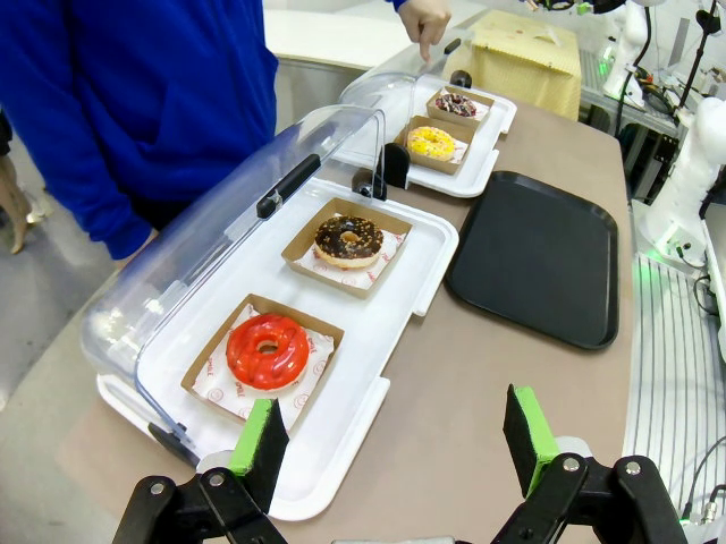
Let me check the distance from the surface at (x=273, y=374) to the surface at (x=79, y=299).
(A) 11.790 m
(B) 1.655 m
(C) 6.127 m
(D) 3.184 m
B
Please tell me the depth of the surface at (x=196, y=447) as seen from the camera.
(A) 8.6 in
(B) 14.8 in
B
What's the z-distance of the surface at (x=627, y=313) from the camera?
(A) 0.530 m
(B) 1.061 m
A
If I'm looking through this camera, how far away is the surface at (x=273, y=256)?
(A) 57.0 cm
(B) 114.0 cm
A
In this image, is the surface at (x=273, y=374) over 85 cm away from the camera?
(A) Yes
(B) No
B
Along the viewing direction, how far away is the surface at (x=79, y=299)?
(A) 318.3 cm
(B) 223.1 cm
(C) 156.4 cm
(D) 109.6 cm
C
